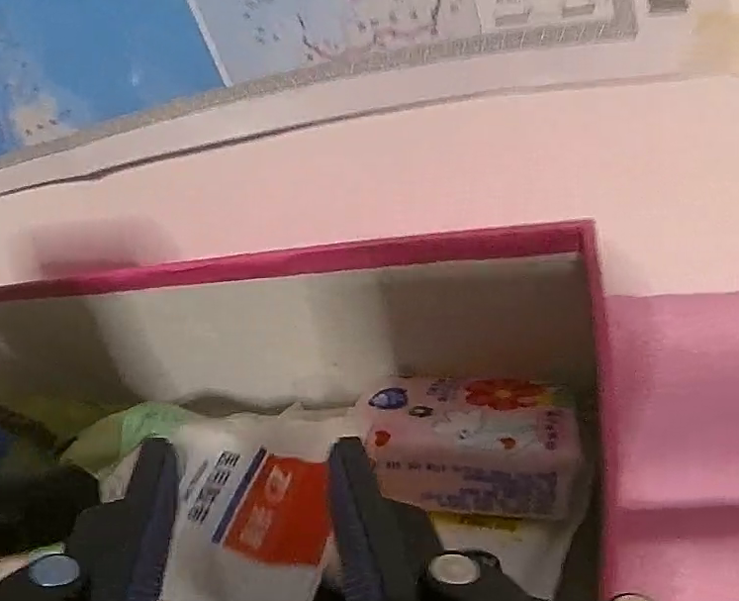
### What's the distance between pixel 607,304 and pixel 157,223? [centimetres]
18.4 centimetres

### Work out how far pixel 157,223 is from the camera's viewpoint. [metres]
0.247 metres

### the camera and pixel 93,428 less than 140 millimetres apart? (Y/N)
N

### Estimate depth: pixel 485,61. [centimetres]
17.0 centimetres

